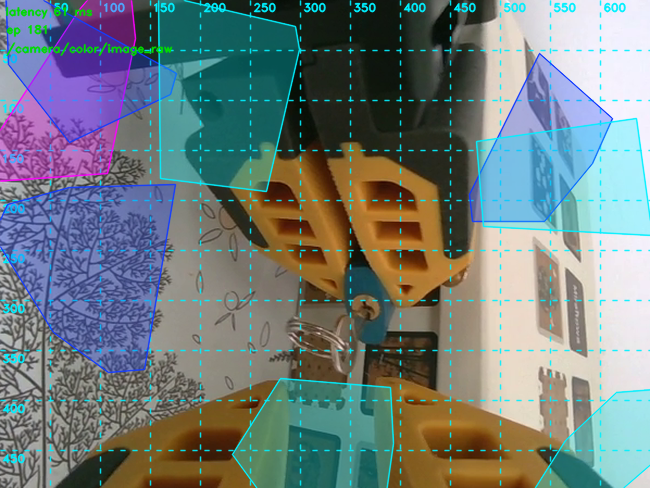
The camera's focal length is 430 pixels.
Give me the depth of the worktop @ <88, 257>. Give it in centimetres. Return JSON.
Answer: {"result_cm": 12.4}
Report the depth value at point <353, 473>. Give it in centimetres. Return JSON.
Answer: {"result_cm": 15.0}
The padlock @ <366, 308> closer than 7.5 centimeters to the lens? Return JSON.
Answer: {"result": false}
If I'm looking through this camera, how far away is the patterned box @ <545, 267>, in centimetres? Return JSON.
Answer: {"result_cm": 17.9}
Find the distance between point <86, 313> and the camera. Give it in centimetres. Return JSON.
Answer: {"result_cm": 12.2}
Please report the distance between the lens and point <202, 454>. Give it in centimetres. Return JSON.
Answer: {"result_cm": 7.5}
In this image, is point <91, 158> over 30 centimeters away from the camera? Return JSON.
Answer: {"result": false}
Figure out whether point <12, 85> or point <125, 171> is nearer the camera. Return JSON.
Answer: {"result": "point <12, 85>"}
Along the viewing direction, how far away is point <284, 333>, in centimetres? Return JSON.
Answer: {"result_cm": 17.8}
